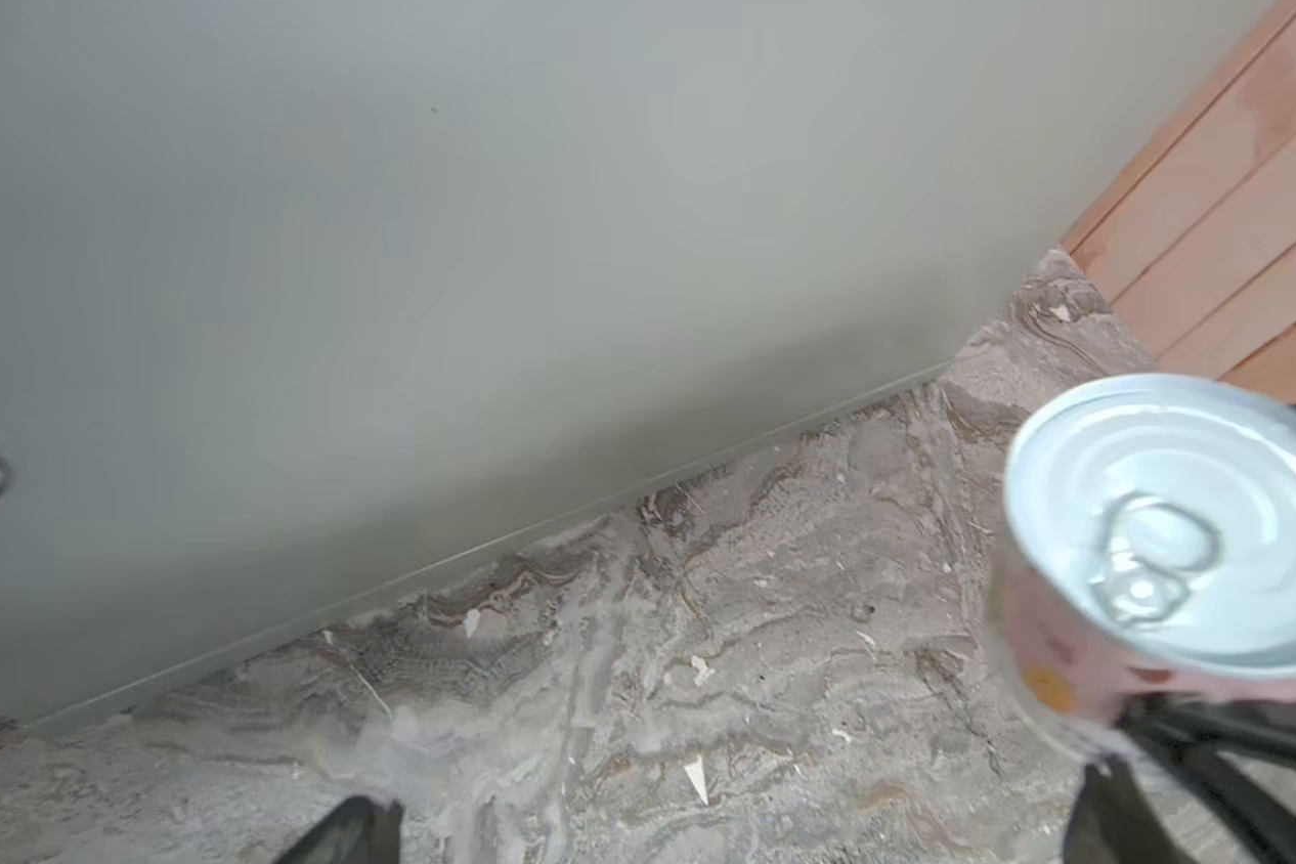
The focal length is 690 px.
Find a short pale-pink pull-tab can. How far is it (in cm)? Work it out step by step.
Pixel: (1203, 556)
Edge pixels: (1151, 374), (1220, 698)
Size in the image = √((1220 − 1151)² + (698 − 374)²) = 331 px
Physical size ≈ 7.3 cm
Depth = focal length × physical size / size in the image = 690 × 7.3 / 331 = 15.2 cm
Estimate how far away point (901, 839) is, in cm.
35.2
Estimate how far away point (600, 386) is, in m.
0.275
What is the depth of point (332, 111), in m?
0.135
